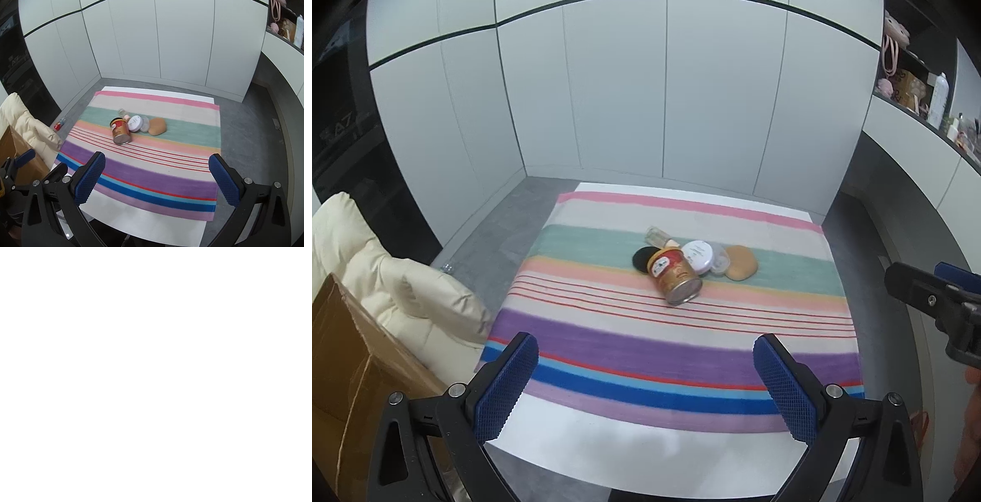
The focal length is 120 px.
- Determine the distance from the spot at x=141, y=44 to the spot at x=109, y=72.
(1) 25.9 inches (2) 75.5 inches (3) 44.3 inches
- 1
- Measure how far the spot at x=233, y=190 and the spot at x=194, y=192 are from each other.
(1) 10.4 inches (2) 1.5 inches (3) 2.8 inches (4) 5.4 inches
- 1
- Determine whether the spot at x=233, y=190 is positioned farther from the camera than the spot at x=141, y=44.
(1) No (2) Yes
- 1
